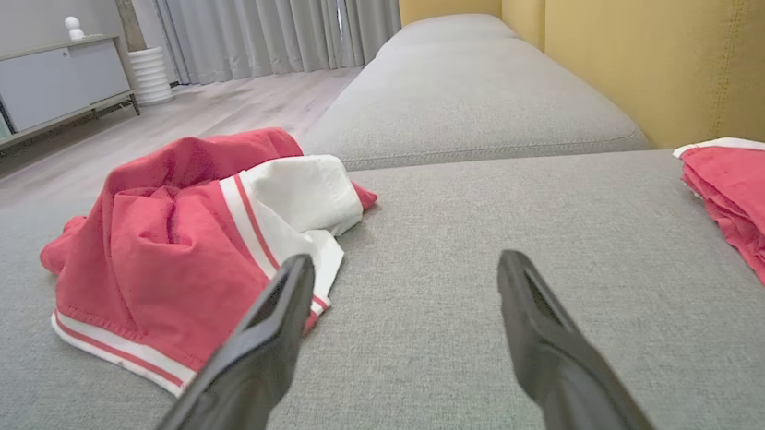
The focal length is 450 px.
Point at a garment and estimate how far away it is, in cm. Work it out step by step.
Pixel: (224, 204)
Edges: (55, 328), (349, 180)
Apparent span = √((349 - 55)² + (328 - 180)²) = 329 px
Actual span ≈ 20.4 cm
Distance = focal length × actual span / apparent span = 450 × 20.4 / 329 = 27.9 cm
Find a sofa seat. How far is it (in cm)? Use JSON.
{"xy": [461, 98], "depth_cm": 75.6}
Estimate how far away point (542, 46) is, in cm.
155.1
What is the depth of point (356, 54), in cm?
363.9
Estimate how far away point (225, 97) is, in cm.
306.6
